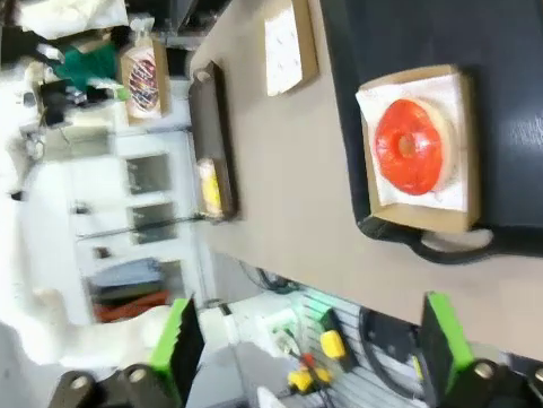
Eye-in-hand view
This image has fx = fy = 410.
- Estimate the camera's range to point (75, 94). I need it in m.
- That's 0.676 m.
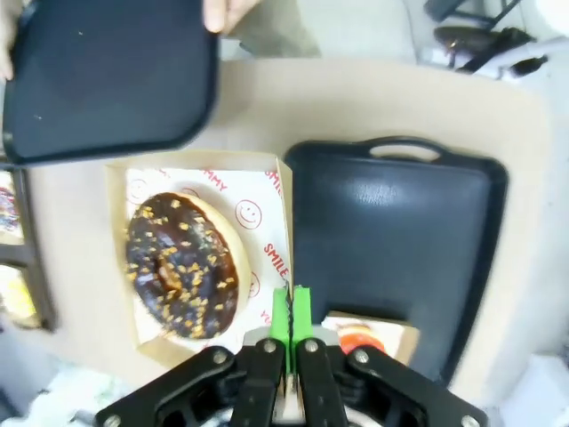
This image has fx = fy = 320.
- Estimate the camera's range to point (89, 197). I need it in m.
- That's 0.442 m.
